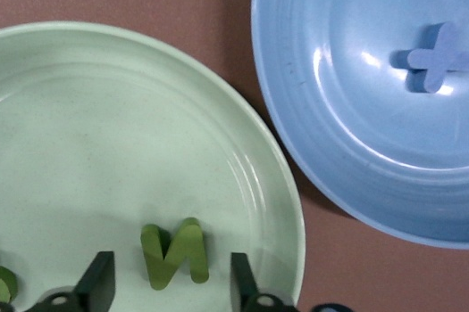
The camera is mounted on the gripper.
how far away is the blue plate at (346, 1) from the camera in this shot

149 mm

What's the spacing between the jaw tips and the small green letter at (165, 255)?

13 mm

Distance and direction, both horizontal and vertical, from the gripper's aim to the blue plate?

77 mm right, then 128 mm up

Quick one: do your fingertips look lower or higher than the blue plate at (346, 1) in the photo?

lower

